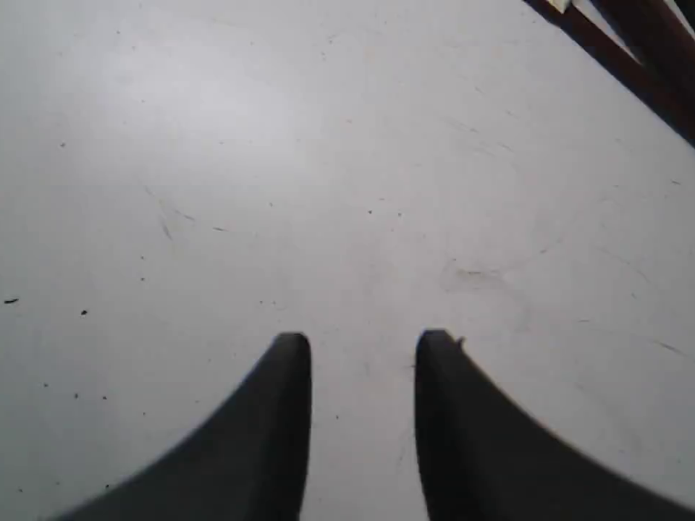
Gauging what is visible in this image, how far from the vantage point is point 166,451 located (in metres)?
0.23

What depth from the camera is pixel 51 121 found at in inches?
9.21

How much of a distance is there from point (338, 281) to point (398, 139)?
6.5cm

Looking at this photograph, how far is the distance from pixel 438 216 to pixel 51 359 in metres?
0.15

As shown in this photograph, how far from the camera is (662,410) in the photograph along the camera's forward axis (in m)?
0.28

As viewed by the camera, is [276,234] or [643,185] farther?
[643,185]

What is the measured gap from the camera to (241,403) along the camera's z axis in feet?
0.30

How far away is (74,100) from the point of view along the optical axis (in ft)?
0.78

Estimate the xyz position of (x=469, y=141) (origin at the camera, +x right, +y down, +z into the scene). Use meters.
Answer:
(0.052, -0.051, 0.279)

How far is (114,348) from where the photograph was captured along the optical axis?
0.751 feet

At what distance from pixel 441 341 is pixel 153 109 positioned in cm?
17.3

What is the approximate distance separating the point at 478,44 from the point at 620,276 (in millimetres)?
119

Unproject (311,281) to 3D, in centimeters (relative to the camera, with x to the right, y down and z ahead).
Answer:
(-1.3, 0.8, 25.2)

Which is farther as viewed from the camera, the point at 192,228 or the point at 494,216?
the point at 494,216

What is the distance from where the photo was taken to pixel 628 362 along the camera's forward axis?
0.28 metres

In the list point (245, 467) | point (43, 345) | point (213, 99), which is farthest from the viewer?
point (213, 99)

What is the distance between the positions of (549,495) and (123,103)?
0.22m

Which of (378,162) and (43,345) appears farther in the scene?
(378,162)

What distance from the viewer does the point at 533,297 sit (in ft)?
0.91

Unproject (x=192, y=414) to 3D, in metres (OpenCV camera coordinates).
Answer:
(-0.053, 0.053, 0.233)

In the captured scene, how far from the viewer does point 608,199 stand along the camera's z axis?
29.3cm

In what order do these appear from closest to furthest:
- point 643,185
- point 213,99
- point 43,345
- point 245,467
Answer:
point 245,467 → point 43,345 → point 213,99 → point 643,185

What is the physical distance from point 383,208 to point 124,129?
10.1 centimetres
